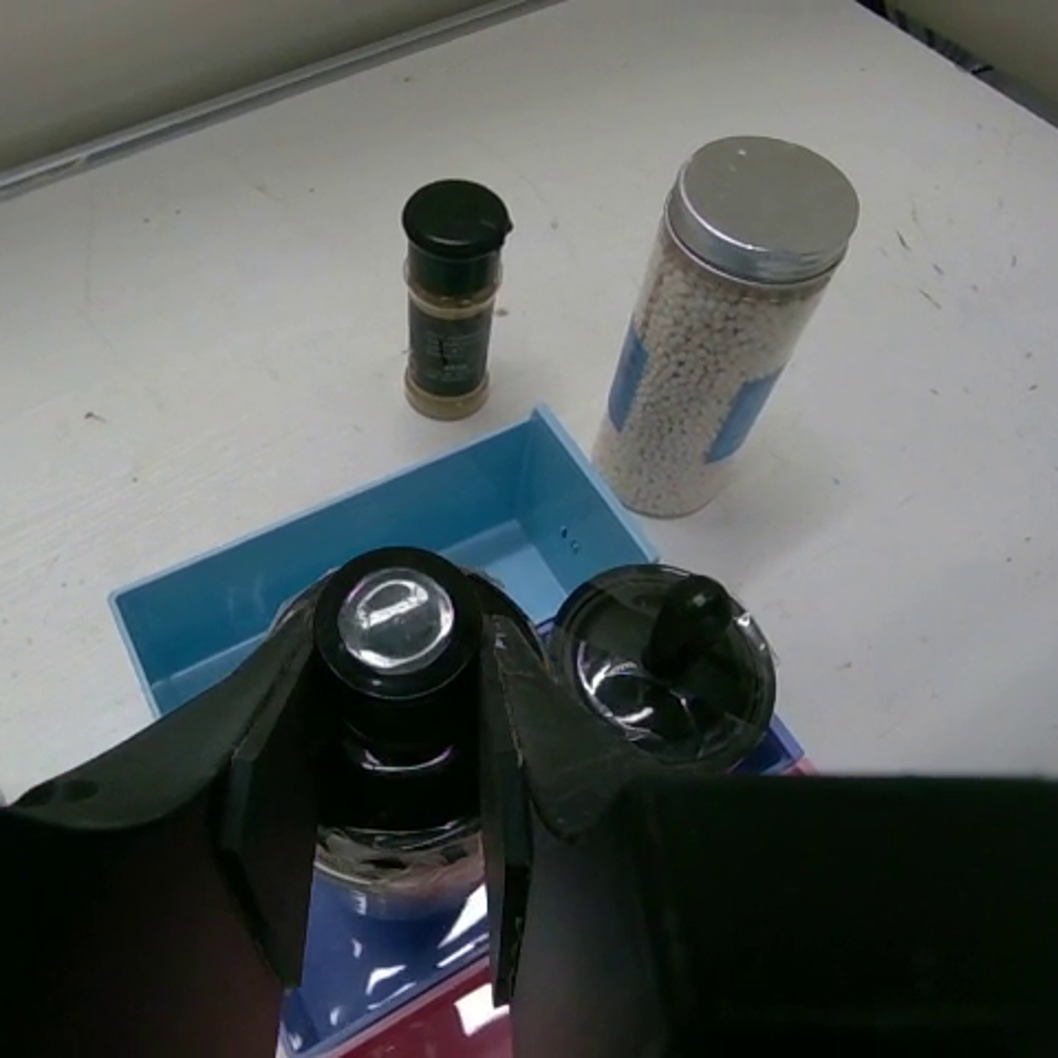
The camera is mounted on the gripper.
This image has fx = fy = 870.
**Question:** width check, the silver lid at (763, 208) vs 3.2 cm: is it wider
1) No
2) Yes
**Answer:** 2) Yes

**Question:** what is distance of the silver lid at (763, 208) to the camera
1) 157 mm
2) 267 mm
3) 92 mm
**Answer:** 2) 267 mm

